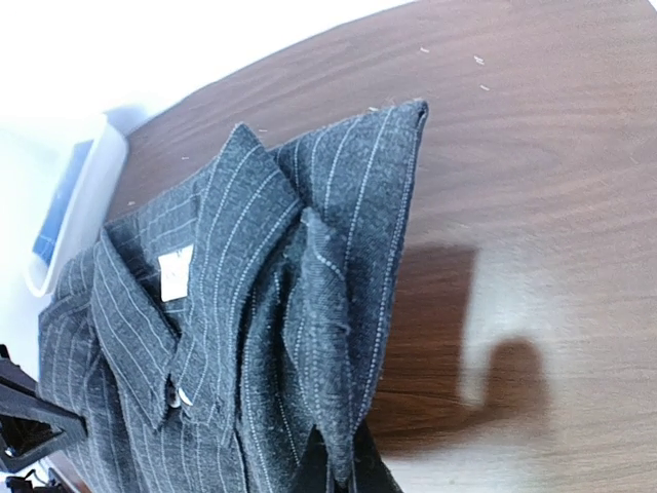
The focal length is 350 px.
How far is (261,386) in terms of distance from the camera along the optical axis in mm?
103

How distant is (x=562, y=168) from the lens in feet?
0.705

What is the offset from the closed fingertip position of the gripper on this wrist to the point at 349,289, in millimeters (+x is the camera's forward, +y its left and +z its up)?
(6, -3, 42)

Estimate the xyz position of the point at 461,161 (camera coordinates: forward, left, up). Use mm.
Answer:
(257, -100, 65)

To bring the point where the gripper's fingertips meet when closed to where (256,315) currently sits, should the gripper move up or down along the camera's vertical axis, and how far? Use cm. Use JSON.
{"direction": "up", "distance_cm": 3.2}

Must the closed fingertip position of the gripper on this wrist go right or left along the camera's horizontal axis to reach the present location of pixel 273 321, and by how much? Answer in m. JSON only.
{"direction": "left", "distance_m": 0.021}

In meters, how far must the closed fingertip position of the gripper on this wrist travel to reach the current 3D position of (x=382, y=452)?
0.165

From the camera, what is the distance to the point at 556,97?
22.8cm

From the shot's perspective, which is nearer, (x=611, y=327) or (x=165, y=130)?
(x=611, y=327)

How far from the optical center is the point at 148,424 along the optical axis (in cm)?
14.3

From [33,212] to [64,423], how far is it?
788 millimetres

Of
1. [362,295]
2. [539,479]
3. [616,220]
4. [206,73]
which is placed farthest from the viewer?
[206,73]

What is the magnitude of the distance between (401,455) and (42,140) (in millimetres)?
969

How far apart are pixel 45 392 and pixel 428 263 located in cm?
27.9

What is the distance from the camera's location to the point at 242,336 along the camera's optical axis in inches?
4.34

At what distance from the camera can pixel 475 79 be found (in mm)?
269

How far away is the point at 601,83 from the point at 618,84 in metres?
0.017

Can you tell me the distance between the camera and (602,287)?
18.2 cm

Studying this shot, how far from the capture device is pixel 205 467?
12.7cm

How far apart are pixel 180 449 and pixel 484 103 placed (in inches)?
12.60

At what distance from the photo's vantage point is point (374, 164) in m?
0.102

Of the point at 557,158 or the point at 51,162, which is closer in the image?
the point at 557,158

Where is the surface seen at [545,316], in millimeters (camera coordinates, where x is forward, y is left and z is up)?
(197, -140, -48)

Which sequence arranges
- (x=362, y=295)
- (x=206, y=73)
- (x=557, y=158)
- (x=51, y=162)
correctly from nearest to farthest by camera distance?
1. (x=362, y=295)
2. (x=557, y=158)
3. (x=206, y=73)
4. (x=51, y=162)

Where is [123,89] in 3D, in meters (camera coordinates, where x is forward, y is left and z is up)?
(0.515, 0.385, 0.284)

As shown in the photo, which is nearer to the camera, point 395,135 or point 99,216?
point 395,135

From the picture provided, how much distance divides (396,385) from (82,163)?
2.326 feet
